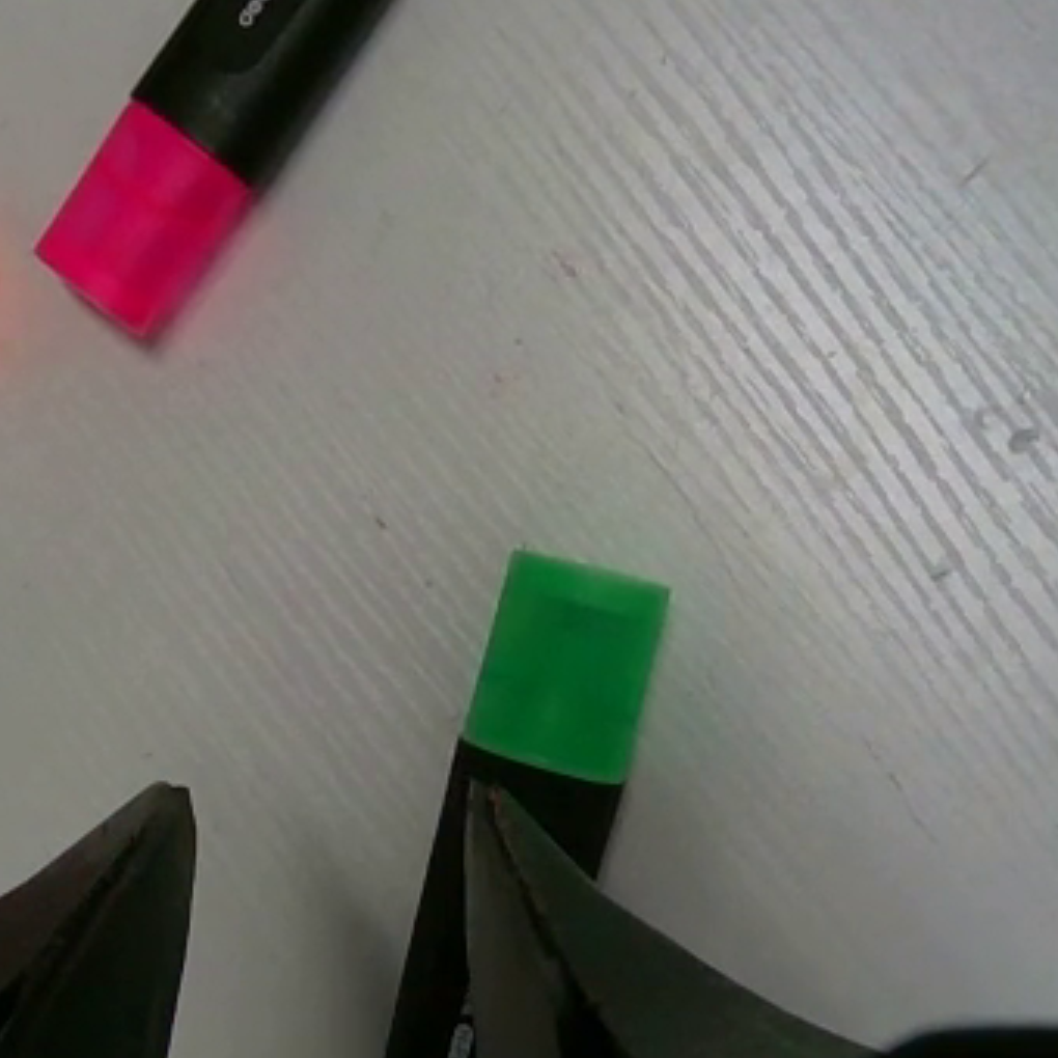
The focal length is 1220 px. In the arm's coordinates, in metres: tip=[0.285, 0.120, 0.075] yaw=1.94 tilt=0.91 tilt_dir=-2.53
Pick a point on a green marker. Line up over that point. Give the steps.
Green marker: at (567, 670)
Going straight down, the gripper lands at: (448, 772)
Gap right in the image ≈ 0.023 m
Gap up in the image ≈ 0.018 m
Image right, in the arm's axes = (cos(yaw), sin(yaw)) = (cos(1.94), sin(1.94)) = (-0.361, 0.933)
Image up, in the arm's axes = (-sin(yaw), cos(yaw)) = (-0.933, -0.361)
Move = gap right × image right + gap up × image up = 0.023 × (-0.361, 0.933) + 0.018 × (-0.933, -0.361) = (-0.025, 0.015) m
New position = tip + move = (0.285, 0.120) + (-0.025, 0.015) = (0.260, 0.135) m
Distance to move = √((-0.025)² + 0.015²) = 0.029 m
Lined up before moving (within 0.02 m)? 0.029 ≥ 0.02, so no
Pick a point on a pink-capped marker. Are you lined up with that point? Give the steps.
Pink-capped marker: at (222, 110)
Going straight down, the gripper lands at: (448, 772)
Gap right in the image ≈ -0.036 m
Gap up in the image ≈ 0.112 m
Image right, in the arm's axes = (cos(yaw), sin(yaw)) = (cos(1.94), sin(1.94)) = (-0.361, 0.933)
Image up, in the arm's axes = (-sin(yaw), cos(yaw)) = (-0.933, -0.361)
Move = gap right × image right + gap up × image up = -0.036 × (-0.361, 0.933) + 0.112 × (-0.933, -0.361) = (-0.092, -0.074) m
New position = tip + move = (0.285, 0.120) + (-0.092, -0.074) = (0.193, 0.046) m
Distance to move = √((-0.092)² + (-0.074)²) = 0.118 m
Lined up (within 0.02 m)? 0.118 ≥ 0.02, so no
